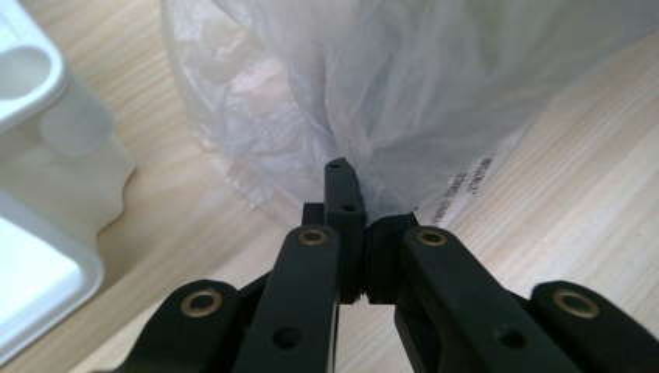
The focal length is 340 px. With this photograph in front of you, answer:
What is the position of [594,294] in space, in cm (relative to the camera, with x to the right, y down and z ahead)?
(4.9, 2.0, 6.1)

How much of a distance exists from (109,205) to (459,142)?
0.134 m

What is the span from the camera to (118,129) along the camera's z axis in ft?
0.526

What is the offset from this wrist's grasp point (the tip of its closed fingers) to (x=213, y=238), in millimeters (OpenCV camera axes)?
(-60, 16, 31)

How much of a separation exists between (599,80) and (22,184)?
0.843 feet

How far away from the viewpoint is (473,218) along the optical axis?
151mm

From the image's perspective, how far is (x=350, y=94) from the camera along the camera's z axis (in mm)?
118

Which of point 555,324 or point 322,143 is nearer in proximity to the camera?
point 555,324

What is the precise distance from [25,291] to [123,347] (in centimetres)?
4.6

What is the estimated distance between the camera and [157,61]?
0.579 feet

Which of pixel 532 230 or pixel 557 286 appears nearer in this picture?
pixel 557 286

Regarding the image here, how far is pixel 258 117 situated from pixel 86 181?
0.248 ft

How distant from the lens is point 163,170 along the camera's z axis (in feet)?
0.506

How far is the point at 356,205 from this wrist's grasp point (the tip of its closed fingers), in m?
0.024

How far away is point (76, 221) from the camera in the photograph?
122mm

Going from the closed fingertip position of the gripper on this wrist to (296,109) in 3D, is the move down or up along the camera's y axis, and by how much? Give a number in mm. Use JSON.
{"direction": "up", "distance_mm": 43}

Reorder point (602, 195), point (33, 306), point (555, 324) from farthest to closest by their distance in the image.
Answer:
point (602, 195)
point (33, 306)
point (555, 324)

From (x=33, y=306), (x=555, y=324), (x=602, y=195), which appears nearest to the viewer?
(x=555, y=324)

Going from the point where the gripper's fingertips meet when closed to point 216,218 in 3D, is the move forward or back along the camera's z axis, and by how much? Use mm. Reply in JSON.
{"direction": "forward", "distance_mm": 35}

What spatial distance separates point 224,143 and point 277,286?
0.113 metres

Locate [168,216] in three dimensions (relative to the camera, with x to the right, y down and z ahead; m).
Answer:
(-0.069, 0.014, 0.146)

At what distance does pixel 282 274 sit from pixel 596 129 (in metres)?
0.188

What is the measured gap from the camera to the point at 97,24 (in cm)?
18.4

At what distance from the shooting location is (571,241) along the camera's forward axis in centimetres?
14.8

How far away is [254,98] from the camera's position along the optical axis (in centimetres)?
16.6

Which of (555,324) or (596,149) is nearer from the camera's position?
(555,324)

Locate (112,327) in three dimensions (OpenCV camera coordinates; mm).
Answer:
(-83, 55, 129)
